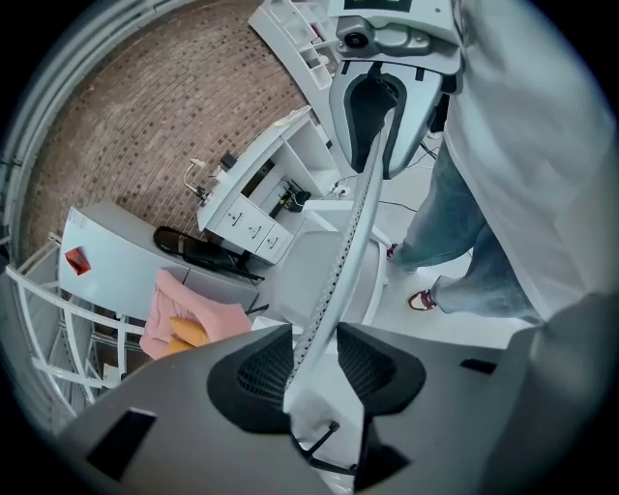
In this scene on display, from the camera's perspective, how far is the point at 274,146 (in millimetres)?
884

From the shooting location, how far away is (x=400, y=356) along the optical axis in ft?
0.193

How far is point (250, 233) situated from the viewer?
1.065m

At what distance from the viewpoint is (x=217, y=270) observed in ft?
3.429

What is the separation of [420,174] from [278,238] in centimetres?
133.0

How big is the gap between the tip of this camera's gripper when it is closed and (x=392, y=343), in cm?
5.6

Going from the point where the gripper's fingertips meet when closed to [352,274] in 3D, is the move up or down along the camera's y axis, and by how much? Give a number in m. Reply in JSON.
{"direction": "up", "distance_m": 0.036}

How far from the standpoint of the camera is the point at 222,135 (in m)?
1.018

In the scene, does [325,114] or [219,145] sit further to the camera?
[325,114]

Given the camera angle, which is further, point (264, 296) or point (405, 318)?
point (264, 296)

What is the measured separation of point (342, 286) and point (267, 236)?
3.809 ft

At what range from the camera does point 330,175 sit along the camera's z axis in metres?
1.395

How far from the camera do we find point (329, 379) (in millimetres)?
733

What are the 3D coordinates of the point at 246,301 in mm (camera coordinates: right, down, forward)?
(-578, 474, 1198)

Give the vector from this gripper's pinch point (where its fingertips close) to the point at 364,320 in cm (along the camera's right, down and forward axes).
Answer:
(16.7, 18.4, 32.5)

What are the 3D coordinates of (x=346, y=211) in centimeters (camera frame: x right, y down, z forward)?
(13.4, -13.9, 52.8)

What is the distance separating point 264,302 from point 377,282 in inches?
42.66

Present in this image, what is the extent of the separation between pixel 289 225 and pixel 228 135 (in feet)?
3.526

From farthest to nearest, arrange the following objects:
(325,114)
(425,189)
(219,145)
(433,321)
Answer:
(325,114), (219,145), (425,189), (433,321)

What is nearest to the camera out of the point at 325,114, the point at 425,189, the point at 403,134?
the point at 403,134

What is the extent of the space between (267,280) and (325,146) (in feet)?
4.463

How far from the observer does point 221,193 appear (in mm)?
878

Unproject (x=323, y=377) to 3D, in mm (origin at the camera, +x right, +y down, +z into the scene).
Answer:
(81, 834, 755)

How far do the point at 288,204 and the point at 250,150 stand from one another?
694mm

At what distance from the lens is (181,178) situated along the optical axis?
94.8 centimetres

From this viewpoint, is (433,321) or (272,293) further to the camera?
(272,293)

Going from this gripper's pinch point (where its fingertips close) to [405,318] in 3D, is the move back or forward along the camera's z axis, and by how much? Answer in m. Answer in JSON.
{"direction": "forward", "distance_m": 0.571}
